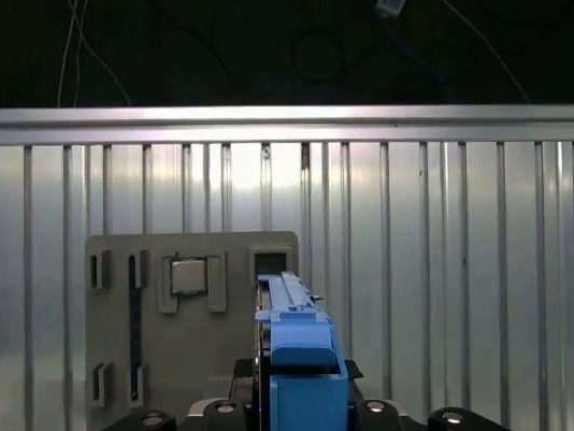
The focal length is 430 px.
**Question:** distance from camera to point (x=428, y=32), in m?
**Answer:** Point (x=428, y=32) sits about 1.300 m away.

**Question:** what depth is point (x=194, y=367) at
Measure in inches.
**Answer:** Close to 16.3 in.

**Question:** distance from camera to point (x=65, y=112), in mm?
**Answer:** About 417 mm.

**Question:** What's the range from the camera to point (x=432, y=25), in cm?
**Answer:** It's roughly 130.2 cm from the lens.

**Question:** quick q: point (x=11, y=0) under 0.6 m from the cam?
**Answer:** No

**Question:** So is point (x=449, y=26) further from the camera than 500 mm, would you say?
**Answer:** Yes

